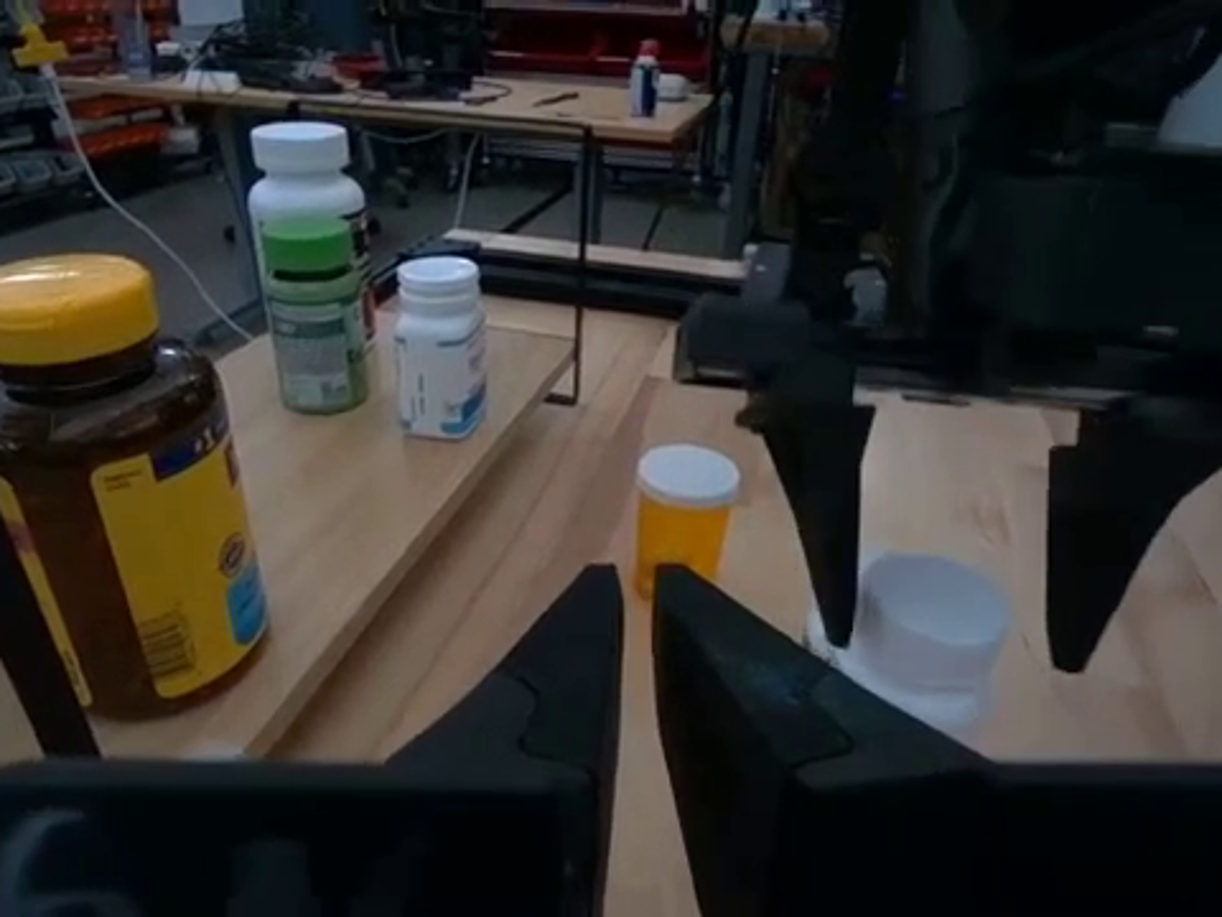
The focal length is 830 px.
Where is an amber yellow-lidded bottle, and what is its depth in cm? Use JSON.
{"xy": [90, 411], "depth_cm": 22.0}
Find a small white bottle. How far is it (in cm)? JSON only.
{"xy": [441, 352], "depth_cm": 40.3}
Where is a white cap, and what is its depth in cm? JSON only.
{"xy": [688, 475], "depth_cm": 36.7}
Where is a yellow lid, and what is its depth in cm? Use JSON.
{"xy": [54, 309], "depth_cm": 20.9}
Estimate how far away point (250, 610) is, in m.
0.280
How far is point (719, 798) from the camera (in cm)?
7.8
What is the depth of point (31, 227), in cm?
347.4
